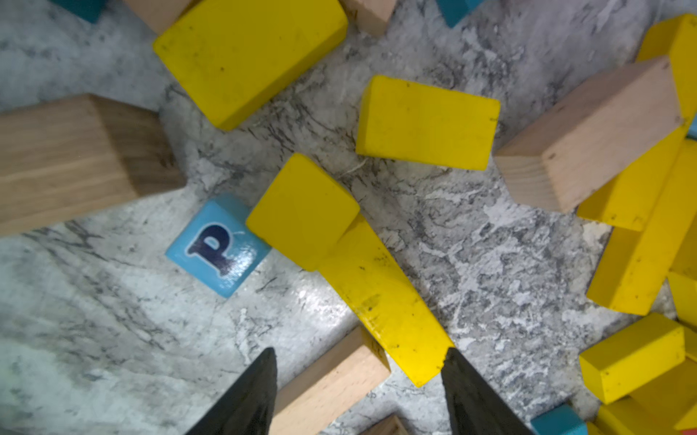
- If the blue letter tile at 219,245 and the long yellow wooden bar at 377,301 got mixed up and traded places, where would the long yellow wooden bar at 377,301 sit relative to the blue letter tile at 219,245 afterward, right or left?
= left
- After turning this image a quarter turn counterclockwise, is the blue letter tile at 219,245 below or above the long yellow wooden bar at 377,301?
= below
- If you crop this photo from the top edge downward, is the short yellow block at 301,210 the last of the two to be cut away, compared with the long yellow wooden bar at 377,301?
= no
